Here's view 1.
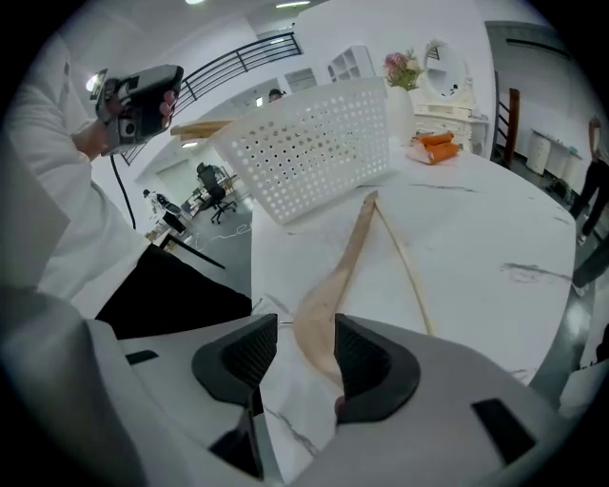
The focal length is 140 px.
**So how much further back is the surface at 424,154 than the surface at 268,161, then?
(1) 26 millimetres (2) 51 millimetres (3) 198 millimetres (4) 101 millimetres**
2

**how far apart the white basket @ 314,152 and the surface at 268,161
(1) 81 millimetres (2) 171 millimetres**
1

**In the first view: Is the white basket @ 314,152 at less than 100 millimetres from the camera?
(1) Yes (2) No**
2

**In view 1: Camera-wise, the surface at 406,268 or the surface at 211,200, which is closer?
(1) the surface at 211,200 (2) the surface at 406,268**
2

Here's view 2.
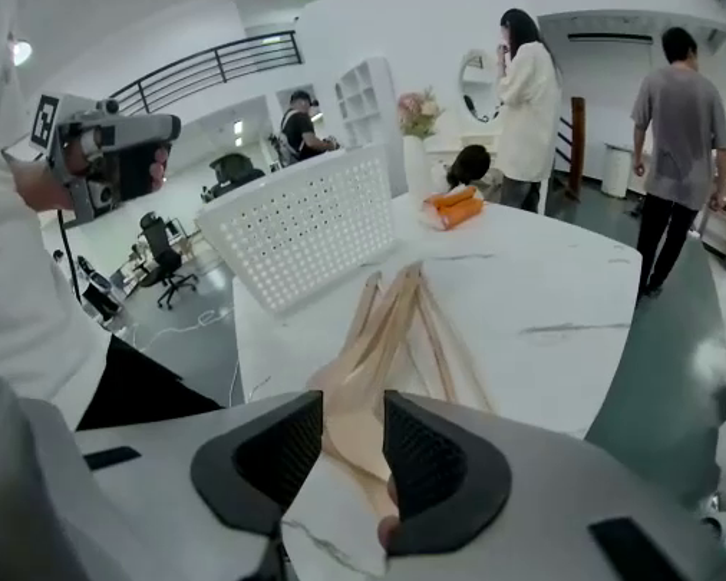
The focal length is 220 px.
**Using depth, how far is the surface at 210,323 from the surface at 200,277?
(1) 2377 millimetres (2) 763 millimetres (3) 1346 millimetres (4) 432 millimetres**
3

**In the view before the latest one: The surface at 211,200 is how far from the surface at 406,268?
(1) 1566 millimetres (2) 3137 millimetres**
2

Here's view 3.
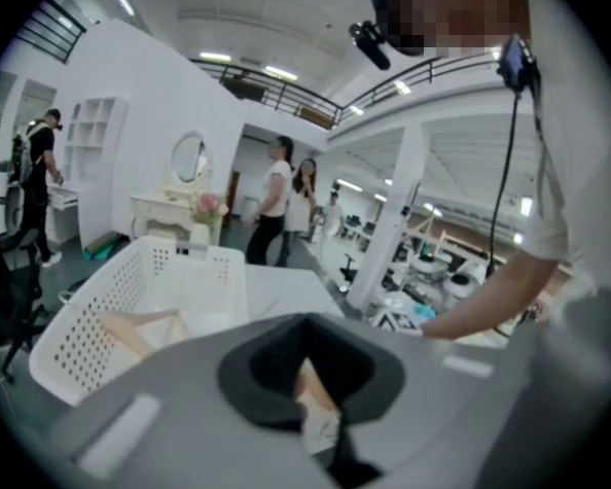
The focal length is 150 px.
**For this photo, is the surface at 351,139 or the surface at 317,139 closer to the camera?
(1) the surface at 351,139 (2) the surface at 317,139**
1

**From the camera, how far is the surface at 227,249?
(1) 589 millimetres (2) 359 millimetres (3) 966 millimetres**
2

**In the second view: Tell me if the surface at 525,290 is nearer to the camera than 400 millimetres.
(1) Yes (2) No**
1

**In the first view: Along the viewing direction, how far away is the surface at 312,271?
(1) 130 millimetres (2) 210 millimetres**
2

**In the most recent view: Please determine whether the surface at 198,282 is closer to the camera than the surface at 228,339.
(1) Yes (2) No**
2

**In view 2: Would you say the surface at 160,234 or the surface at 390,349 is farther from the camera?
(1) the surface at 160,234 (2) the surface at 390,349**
1

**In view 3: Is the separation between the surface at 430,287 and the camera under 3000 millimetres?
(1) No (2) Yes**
2

